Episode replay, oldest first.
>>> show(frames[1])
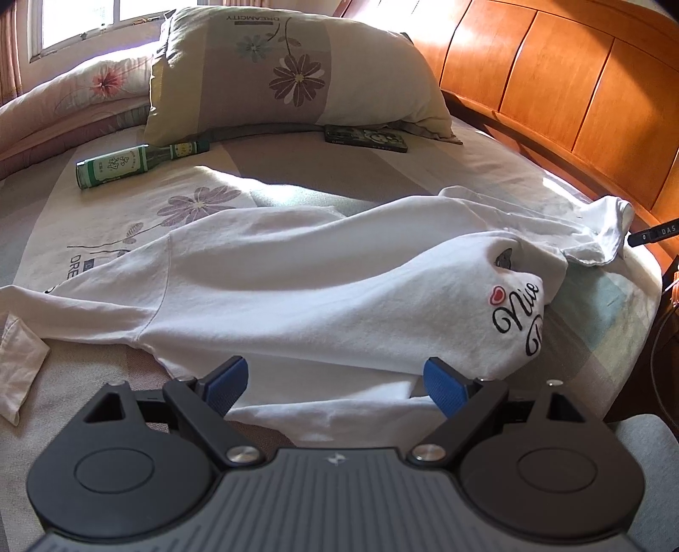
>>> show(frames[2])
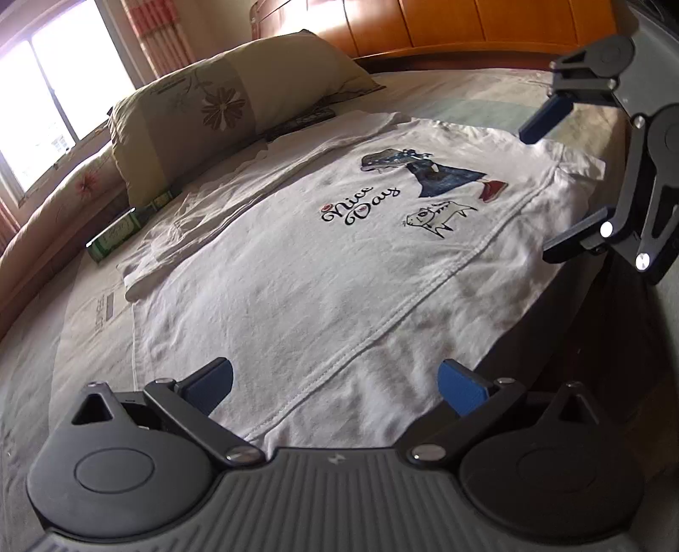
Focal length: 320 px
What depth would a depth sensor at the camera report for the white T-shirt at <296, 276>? about 25.5 cm
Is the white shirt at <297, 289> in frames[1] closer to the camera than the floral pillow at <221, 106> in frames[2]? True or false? true
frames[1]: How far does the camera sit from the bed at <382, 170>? about 48.7 cm
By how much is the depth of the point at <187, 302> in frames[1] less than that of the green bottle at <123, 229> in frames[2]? 30.9 cm
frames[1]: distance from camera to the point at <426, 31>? about 85.0 cm
